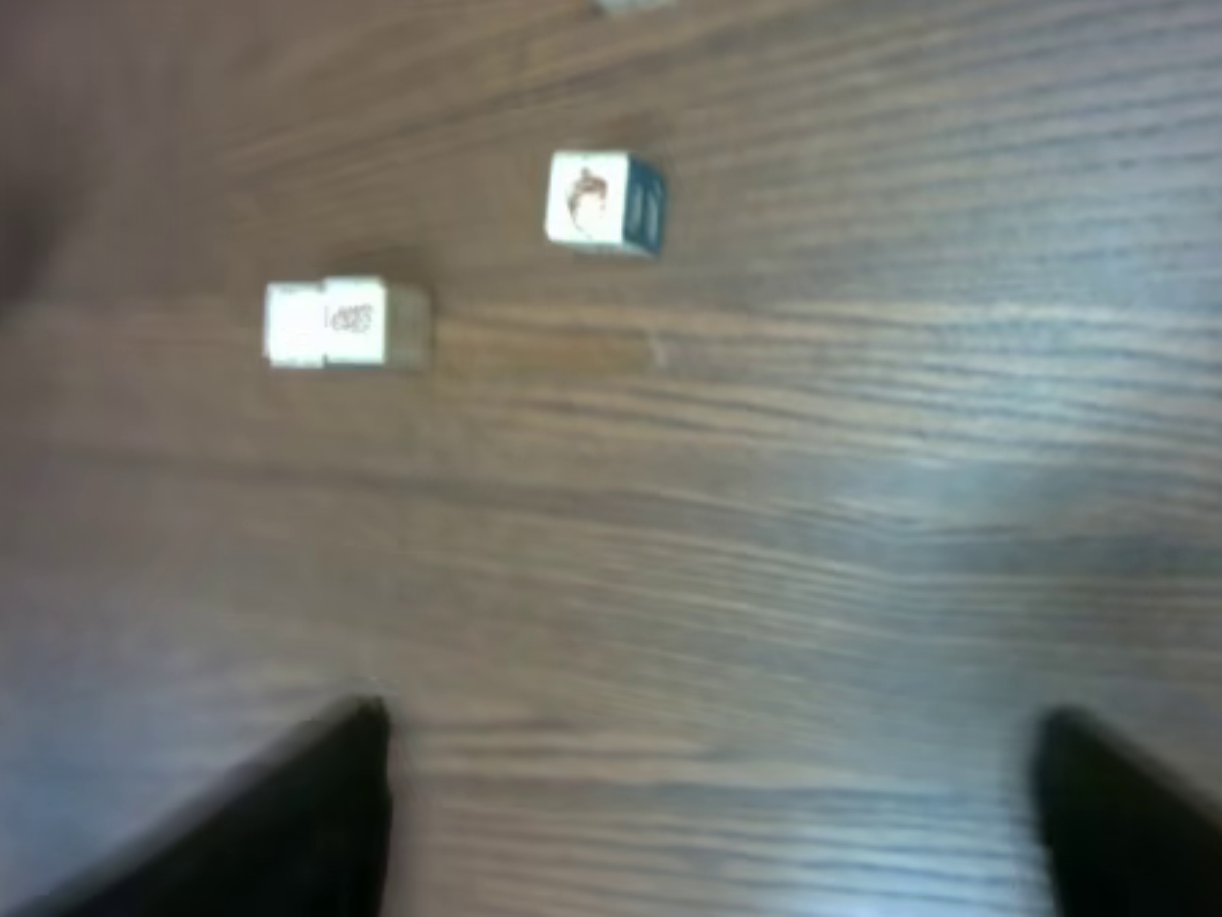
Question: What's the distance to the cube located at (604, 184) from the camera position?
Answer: 0.308 meters

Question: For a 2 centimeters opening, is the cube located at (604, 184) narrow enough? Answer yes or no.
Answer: No

